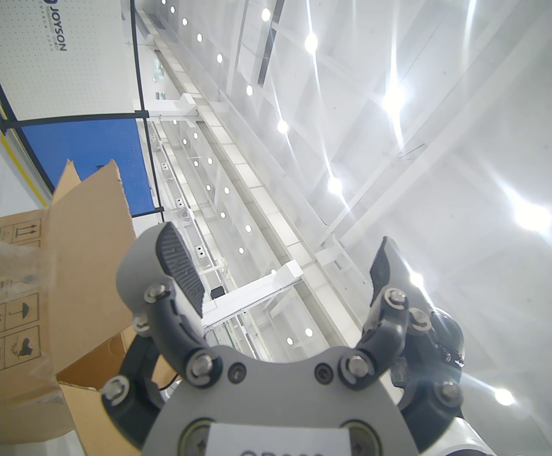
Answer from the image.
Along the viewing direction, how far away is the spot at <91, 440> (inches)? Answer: Around 6.4 inches.
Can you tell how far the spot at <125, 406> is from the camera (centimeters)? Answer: Around 6.1 centimeters.
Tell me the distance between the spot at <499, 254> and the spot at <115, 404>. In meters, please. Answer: Around 3.141 meters.
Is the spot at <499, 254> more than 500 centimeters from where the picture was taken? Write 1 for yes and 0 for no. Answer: 0
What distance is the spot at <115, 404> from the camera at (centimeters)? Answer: Around 6.0 centimeters.
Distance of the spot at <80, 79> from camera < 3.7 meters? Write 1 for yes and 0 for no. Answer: 1
